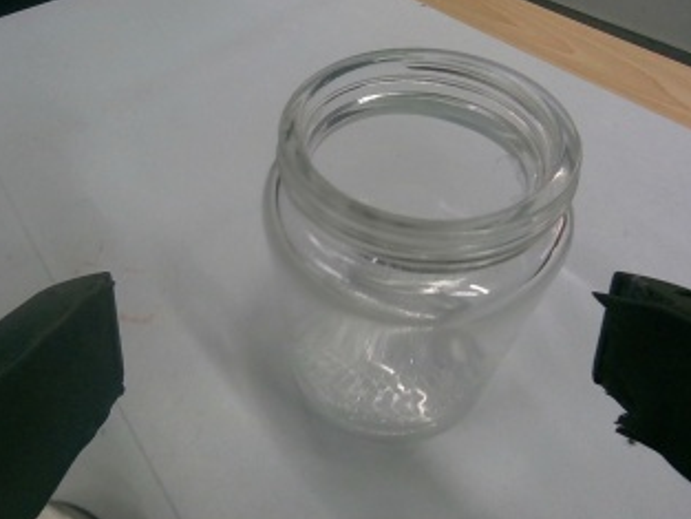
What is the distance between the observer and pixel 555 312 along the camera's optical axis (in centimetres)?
19.5

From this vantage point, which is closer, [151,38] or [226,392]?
[226,392]

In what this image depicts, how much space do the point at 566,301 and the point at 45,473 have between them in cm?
18.8

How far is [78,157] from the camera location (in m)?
0.24

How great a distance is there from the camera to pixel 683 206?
23.2cm

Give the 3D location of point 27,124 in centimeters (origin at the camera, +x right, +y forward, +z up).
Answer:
(-18.1, 26.0, 7.7)

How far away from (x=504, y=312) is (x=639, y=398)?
112 millimetres

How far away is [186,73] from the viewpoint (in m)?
0.29

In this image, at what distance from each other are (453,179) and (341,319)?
98mm

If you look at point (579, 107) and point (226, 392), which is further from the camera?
point (579, 107)

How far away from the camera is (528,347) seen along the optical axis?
0.18m

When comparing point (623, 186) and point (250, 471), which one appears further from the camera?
point (623, 186)

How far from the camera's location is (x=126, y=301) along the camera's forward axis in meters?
0.19

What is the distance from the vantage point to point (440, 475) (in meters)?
0.16

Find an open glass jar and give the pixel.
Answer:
(424, 237)

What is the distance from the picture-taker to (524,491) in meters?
0.15

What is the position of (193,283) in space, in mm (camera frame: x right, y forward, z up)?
(-64, 199, -10)

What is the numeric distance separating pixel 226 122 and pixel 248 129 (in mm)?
14
